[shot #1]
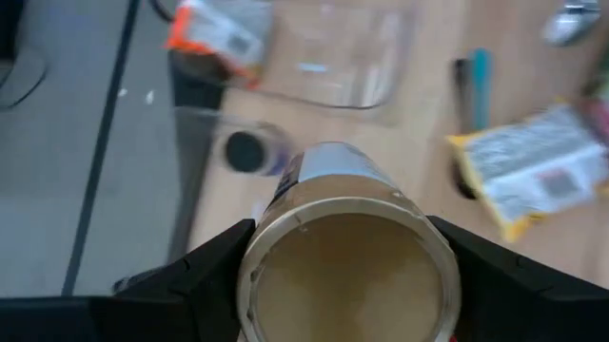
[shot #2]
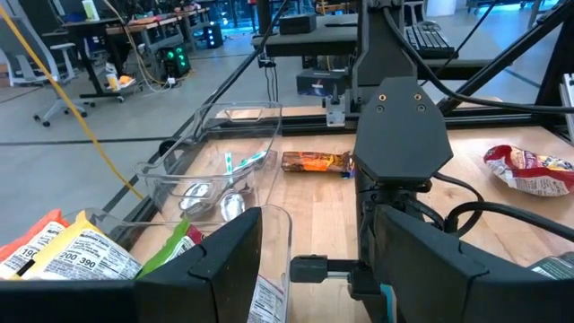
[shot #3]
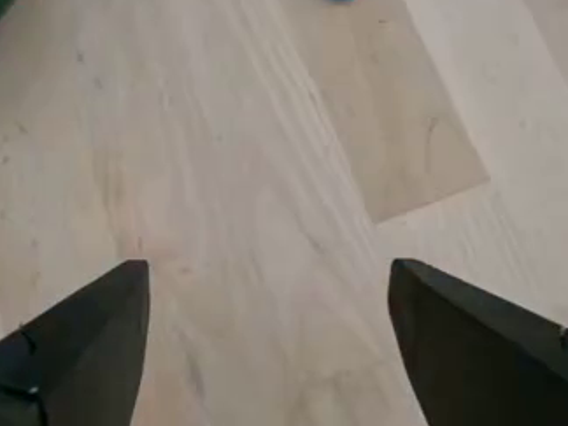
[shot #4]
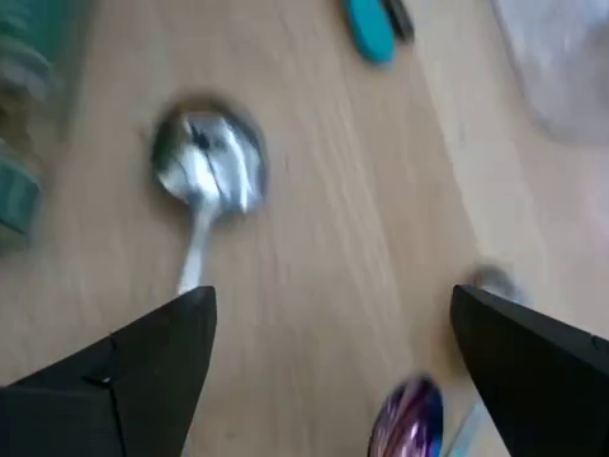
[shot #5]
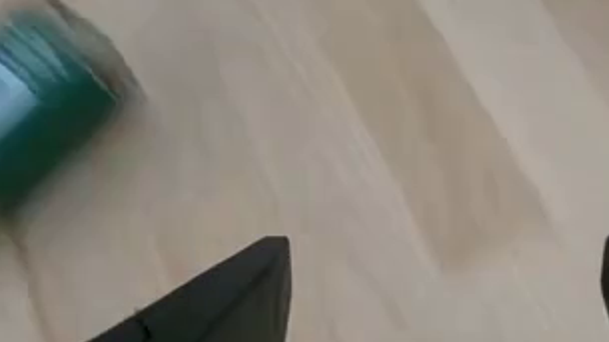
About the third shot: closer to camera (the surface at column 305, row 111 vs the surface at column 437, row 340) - The surface at column 437, row 340.
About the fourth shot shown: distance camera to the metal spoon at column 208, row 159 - 126 mm.
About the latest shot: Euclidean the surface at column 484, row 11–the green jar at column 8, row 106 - 193 mm.
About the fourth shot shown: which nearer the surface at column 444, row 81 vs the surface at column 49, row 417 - The surface at column 49, row 417.
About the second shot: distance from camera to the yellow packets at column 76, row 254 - 250 mm.
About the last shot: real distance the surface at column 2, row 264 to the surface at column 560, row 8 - 253 mm.
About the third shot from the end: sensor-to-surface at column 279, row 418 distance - 198 mm.
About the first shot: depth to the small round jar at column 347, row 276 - 80 mm.
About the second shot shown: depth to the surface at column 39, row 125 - 3293 mm.
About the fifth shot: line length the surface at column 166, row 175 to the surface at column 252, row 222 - 41 mm.
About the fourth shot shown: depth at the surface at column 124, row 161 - 121 mm.
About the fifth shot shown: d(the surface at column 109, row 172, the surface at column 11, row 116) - 46 mm.
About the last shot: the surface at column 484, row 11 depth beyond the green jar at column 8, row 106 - 41 mm.
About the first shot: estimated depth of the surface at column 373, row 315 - 81 mm.
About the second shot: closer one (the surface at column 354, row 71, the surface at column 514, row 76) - The surface at column 354, row 71.
